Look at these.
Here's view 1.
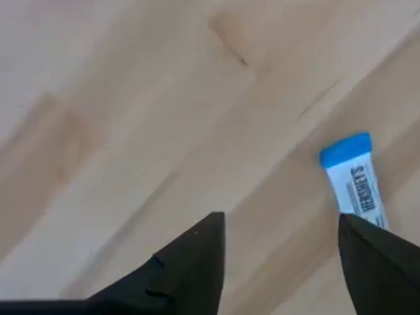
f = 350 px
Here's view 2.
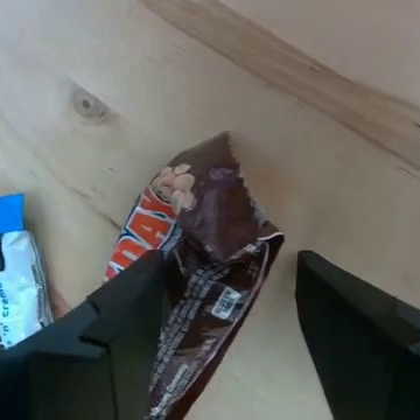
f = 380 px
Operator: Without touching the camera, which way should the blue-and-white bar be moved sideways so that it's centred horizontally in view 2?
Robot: right
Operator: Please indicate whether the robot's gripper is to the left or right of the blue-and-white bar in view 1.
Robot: left
